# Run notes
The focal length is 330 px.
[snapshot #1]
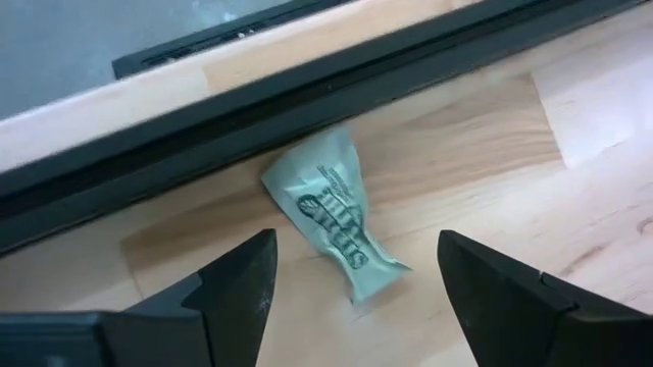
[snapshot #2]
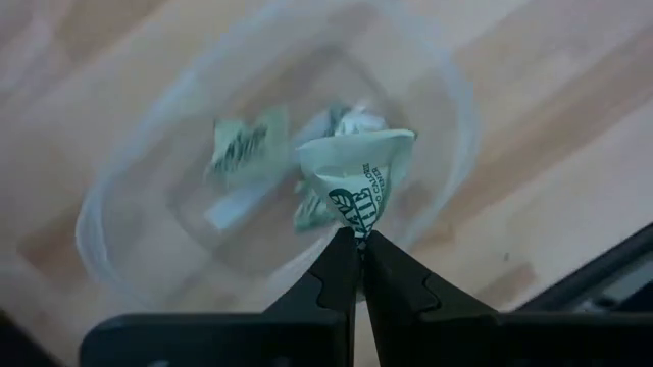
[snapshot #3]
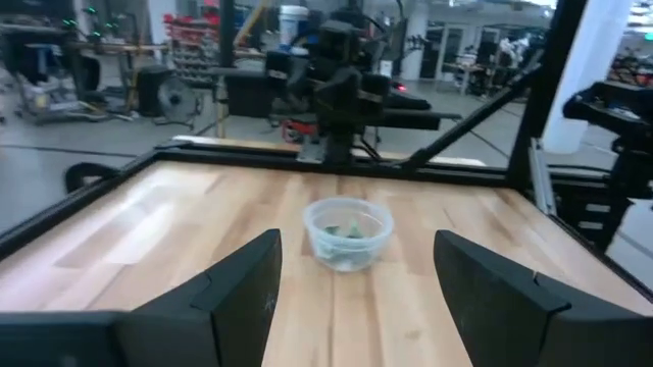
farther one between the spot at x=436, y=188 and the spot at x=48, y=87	spot at x=48, y=87
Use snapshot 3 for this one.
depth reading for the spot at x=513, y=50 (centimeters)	347.1
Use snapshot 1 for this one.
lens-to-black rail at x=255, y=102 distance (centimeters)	10.7
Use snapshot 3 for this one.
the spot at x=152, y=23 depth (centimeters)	330.4
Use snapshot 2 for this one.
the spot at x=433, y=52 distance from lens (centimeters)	16.3
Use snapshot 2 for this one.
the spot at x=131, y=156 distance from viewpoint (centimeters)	17.0
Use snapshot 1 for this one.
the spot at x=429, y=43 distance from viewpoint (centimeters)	11.8
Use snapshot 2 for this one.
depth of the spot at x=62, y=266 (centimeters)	19.7
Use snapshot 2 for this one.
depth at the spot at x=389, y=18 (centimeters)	15.9
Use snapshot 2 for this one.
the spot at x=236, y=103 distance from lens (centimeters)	16.3
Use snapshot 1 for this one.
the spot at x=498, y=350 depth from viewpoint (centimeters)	7.6
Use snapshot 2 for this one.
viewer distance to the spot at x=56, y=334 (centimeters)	20.7
